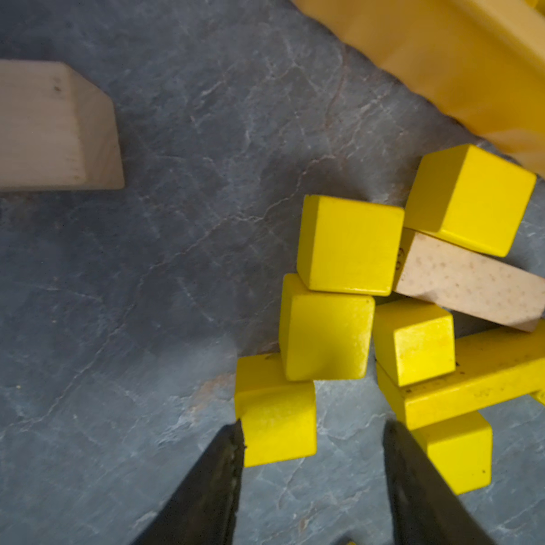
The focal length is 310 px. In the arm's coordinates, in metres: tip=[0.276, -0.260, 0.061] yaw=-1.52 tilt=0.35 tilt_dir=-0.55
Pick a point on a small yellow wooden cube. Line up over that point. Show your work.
Small yellow wooden cube: pixel (276, 414)
Where the gripper would land: (297, 406)
Error right in the picture ≈ -0.008 m
Error up in the picture ≈ -0.003 m
Picture right, in the arm's axes = (cos(yaw), sin(yaw)) = (cos(-1.52), sin(-1.52)) = (0.051, -0.999)
Picture up, in the arm's axes = (-sin(yaw), cos(yaw)) = (0.999, 0.051)
Move = error right × picture right + error up × picture up = -0.008 × (0.051, -0.999) + (-0.003) × (0.999, 0.051) = (-0.003, 0.008) m
Goal = tip + move = (0.276, -0.260) + (-0.003, 0.008) = (0.273, -0.252) m
Distance to move = √((-0.003)² + 0.008²) = 0.009 m
Lined up already (within 0.02 m)? 0.009 < 0.02, so yes
